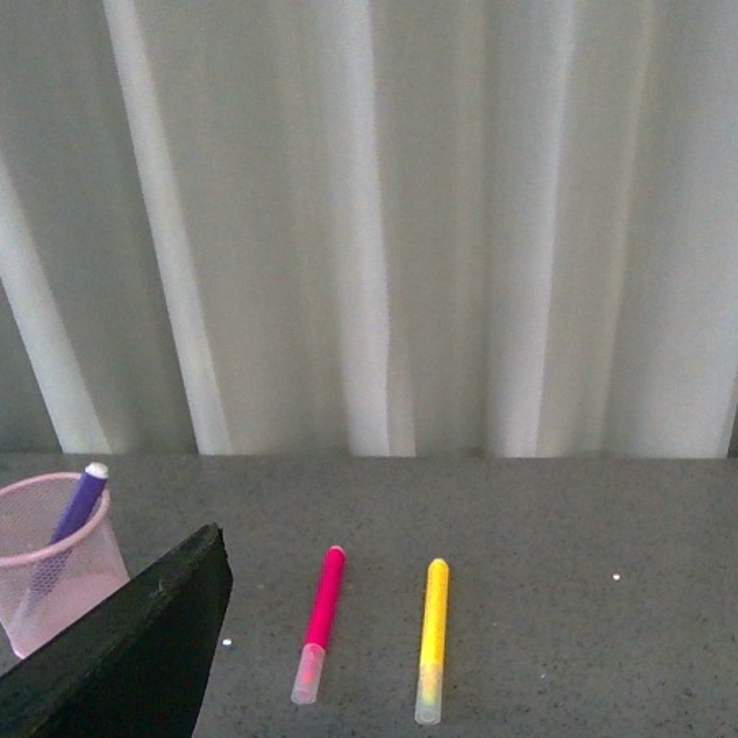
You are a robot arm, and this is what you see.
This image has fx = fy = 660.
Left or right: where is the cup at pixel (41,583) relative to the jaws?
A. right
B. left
B. left
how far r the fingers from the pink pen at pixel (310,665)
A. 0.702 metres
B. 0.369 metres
B. 0.369 metres
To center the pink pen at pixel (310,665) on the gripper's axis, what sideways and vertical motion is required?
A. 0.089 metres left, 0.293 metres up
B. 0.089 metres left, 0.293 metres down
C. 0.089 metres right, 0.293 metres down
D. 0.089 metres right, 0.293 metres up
B. 0.089 metres left, 0.293 metres down
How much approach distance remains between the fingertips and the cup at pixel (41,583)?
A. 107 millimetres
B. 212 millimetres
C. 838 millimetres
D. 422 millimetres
B. 212 millimetres
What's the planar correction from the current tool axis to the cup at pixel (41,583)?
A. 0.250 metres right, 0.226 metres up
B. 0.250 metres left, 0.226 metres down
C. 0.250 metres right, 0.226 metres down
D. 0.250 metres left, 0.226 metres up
B. 0.250 metres left, 0.226 metres down
